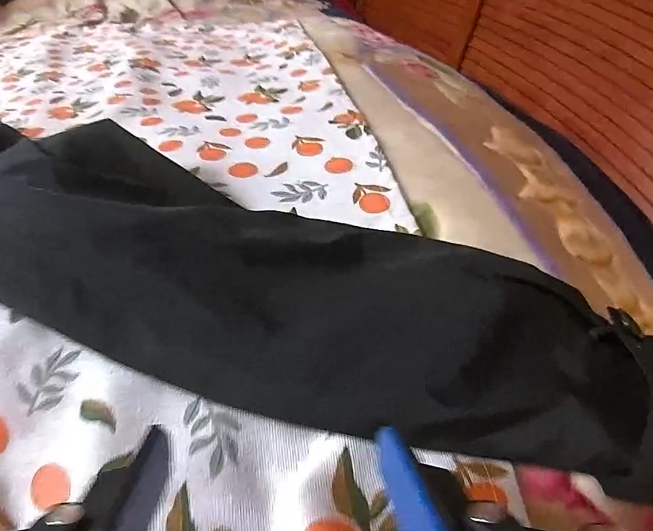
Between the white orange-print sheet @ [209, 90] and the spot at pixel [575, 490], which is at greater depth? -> Farther: the white orange-print sheet @ [209, 90]
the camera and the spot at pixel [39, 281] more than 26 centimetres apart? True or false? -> False
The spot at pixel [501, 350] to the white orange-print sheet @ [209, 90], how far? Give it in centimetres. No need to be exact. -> That's roughly 40 centimetres.
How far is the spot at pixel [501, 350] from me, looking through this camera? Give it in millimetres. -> Approximately 175 millimetres.
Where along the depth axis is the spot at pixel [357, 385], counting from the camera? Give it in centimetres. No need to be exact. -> 16 centimetres or so.
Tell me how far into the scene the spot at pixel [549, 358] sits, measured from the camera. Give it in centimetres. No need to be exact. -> It's roughly 17 centimetres from the lens.
